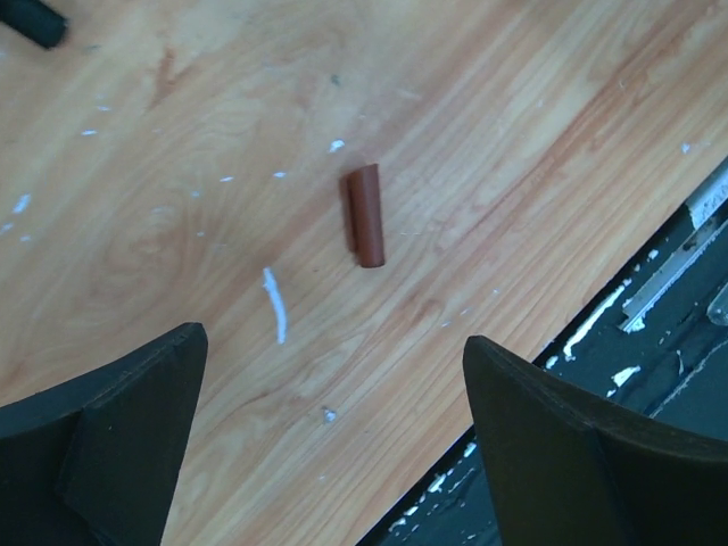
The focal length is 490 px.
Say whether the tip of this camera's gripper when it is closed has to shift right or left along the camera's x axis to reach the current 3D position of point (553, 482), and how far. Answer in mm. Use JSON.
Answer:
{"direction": "right", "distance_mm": 43}

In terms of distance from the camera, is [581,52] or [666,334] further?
[666,334]

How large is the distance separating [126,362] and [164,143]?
111mm

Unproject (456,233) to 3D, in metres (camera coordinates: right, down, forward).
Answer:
(0.040, -0.017, 0.219)

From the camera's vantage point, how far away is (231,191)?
196mm

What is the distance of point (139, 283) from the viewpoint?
0.195 meters

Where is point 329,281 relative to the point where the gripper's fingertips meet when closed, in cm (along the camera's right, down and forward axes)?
(-0.6, -1.6, 6.2)

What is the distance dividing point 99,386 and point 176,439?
37 millimetres

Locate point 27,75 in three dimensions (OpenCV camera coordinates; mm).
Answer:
(-124, -73, 173)

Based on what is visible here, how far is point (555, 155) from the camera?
0.727ft

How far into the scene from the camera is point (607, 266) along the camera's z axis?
0.237 m

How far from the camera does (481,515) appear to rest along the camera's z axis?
24.8cm

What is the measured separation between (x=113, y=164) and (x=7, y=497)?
15.5 cm

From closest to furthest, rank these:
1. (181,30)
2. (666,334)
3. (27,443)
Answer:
(27,443) < (181,30) < (666,334)

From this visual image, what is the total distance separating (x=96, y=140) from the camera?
7.16 inches

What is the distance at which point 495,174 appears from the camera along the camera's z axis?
0.713 feet

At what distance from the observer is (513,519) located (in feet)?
0.349

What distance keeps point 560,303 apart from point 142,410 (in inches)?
7.67

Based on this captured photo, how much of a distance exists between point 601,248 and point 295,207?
143 millimetres

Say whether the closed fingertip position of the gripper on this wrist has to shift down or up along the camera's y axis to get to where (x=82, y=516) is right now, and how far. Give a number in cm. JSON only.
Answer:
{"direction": "down", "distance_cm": 1.9}

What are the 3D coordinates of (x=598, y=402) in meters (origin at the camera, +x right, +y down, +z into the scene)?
(0.044, 0.024, 0.095)

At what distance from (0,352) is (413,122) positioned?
0.633 ft

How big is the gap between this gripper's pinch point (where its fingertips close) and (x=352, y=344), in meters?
0.070

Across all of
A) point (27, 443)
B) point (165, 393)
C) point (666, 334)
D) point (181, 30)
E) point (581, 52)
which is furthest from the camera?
point (666, 334)

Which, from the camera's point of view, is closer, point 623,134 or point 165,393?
point 165,393

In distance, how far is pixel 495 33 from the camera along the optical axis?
0.677 feet

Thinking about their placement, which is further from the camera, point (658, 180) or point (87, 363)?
point (658, 180)
